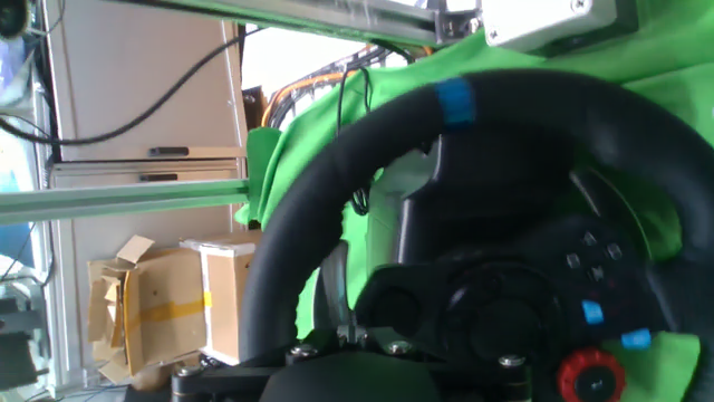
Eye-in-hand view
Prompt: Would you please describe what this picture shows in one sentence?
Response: The picture shows a black steering wheel with a blue mark on its rim and a red dial, in front of green fabric, with cardboard boxes, cables and pale cabinets in the background.

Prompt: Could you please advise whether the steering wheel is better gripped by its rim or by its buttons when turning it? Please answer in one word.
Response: Rim

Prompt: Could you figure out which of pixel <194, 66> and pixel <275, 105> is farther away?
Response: Pixel <194, 66> is the farther one.

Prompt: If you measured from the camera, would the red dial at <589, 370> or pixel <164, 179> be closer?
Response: The red dial at <589, 370> is closer.

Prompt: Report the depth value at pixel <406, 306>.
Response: 26.6 cm, roughly.

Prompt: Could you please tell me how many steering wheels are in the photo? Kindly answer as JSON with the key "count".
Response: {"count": 1}

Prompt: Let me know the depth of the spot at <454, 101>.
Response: Roughly 23.5 cm.

